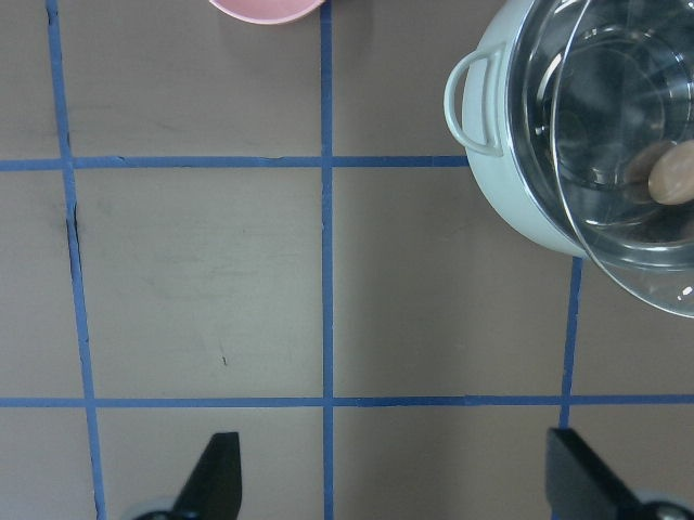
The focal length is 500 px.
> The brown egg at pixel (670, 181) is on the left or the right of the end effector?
right
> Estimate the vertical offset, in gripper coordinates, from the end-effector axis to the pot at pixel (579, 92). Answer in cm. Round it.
17 up
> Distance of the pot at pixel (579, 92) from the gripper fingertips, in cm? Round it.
36
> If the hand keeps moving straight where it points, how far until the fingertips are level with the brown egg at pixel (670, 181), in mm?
245
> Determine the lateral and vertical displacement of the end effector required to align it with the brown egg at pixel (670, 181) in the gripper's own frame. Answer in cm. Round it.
24 to the right / 10 up
